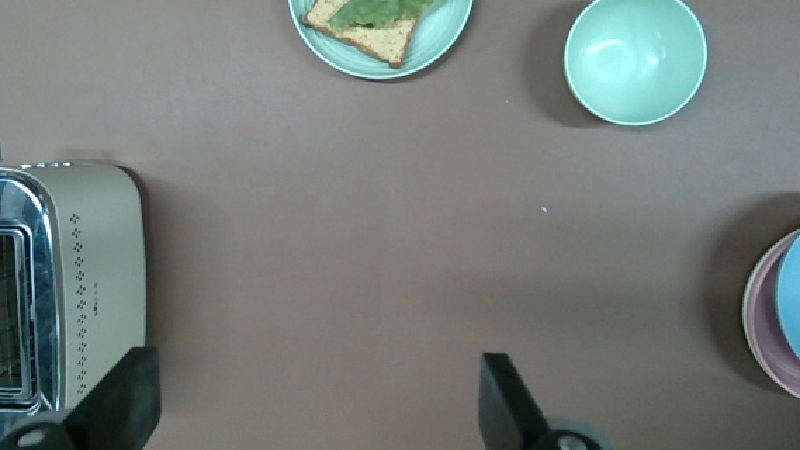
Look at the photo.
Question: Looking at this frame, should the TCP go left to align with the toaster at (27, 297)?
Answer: Yep

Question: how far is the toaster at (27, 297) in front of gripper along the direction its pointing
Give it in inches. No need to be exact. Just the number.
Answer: 12

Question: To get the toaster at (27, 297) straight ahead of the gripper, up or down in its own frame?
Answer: down

